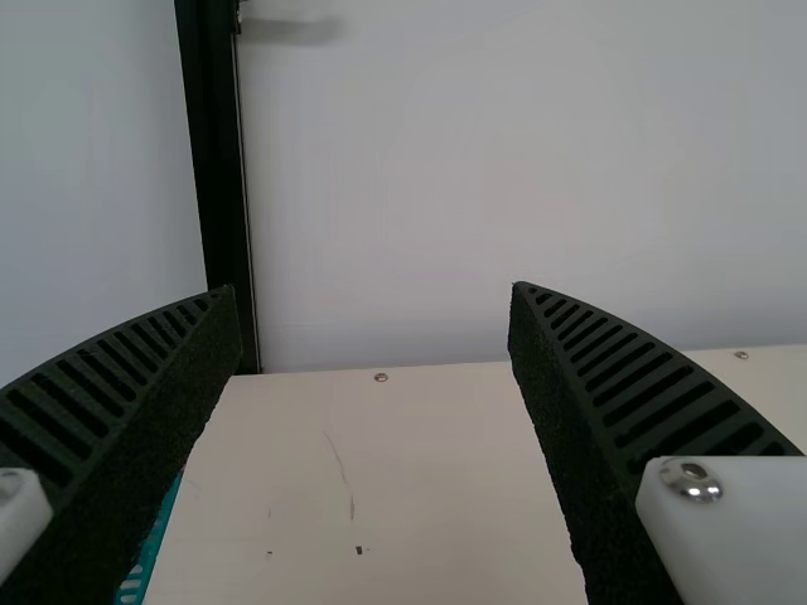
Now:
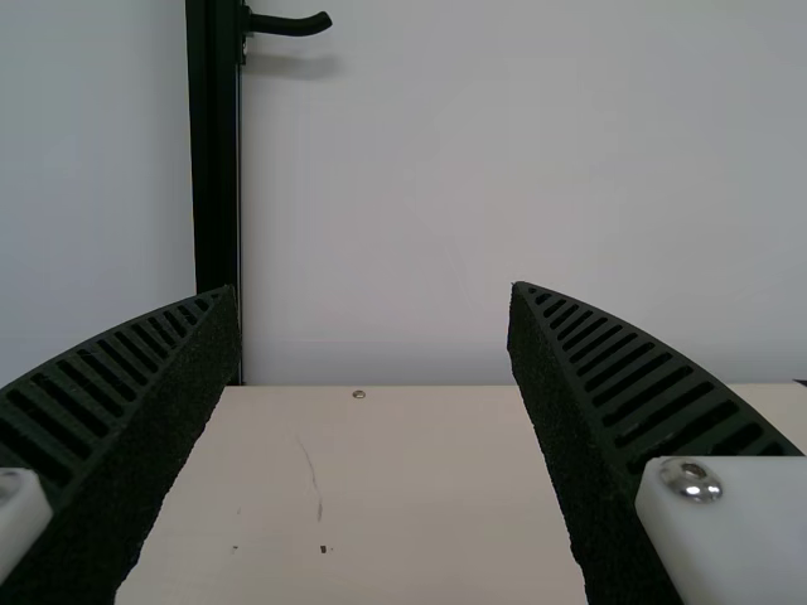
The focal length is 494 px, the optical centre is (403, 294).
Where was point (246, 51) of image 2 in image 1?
[241, 18]
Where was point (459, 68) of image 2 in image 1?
[474, 24]
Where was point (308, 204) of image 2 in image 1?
[317, 182]
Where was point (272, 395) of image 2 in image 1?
[293, 383]
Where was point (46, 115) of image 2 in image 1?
[31, 101]
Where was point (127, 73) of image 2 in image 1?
[114, 50]
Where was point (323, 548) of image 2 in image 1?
[359, 550]
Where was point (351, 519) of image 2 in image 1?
[382, 516]
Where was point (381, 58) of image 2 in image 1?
[388, 17]
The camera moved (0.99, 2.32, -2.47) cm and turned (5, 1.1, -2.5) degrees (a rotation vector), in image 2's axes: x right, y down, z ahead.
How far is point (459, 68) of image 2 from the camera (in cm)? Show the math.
Same point in image 1: (474, 24)
Lens distortion: small
Corrected for the turn = (474, 24) rotated by (-5, -1.1, 2.5) degrees = (472, 81)
Parallax in x = 472 - 459 = 13 px
Pixels from centre = 472 - 403 = 69 px
Depth = (focal length * move right - pixels from centre * move ahead) / parallax = (494 * 0.99 - 69 * (-2.47)) / 13 = (489.06 - (-170.43)) / 13 = 659.49 / 13 = 50.7 cm
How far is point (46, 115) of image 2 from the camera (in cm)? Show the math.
Same point in image 1: (31, 101)
Lens distortion: small
Corrected for the turn = (31, 101) rotated by (-5, -1.1, 2.5) degrees = (36, 131)
Parallax in y = 131 - 115 = 16 px
Pixels from centre = 131 - 294 = -163 px
Depth = (focal length * move down - pixels from centre * move ahead) / parallax = (494 * 2.32 - (-163) * (-2.47)) / 16 = (1146.08 - 402.61) / 16 = 743.47 / 16 = 46.5 cm
